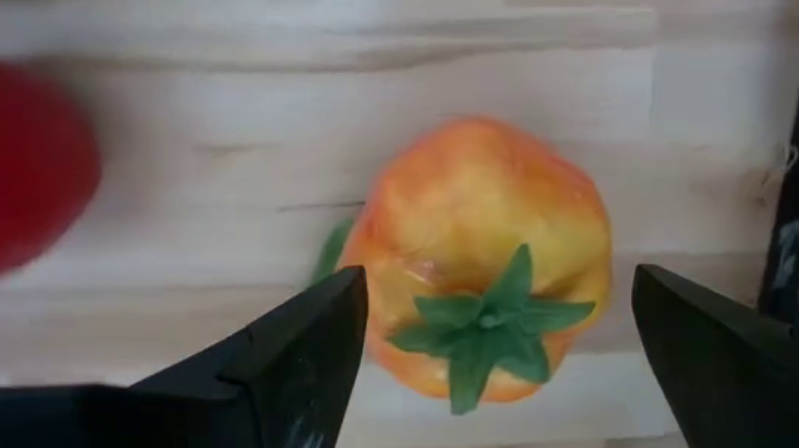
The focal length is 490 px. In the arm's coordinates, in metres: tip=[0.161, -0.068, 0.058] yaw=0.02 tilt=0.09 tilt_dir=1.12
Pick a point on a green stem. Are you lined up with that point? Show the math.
Green stem: pixel (489, 322)
Spot straight below the gripper: (503, 283)
Error right in the image ~ -0.003 m
Error up in the image ~ -0.009 m
Image right, in the arm's axes = (cos(yaw), sin(yaw)) = (cos(0.02), sin(0.02)) = (1.000, 0.020)
Image up, in the arm's axes = (-sin(yaw), cos(yaw)) = (-0.020, 1.000)
Move = error right * image right + error up * image up = -0.003 * (1.000, 0.020) + (-0.009) * (-0.020, 1.000) = (-0.003, -0.009) m
New position = tip + move = (0.161, -0.068) + (-0.003, -0.009) = (0.158, -0.077) m
Distance to move = sqrt((-0.003)**2 + (-0.009)**2) = 0.009 m
Lined up (within 0.02 m)? 0.009 < 0.02, so yes
